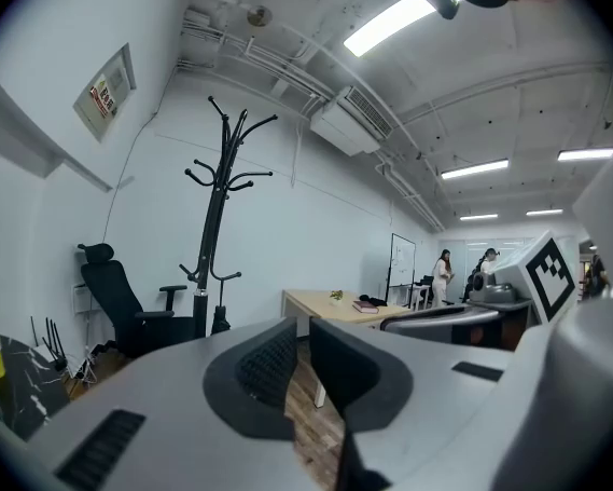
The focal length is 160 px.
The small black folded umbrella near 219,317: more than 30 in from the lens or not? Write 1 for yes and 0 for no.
0
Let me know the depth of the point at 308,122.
2.095 m.
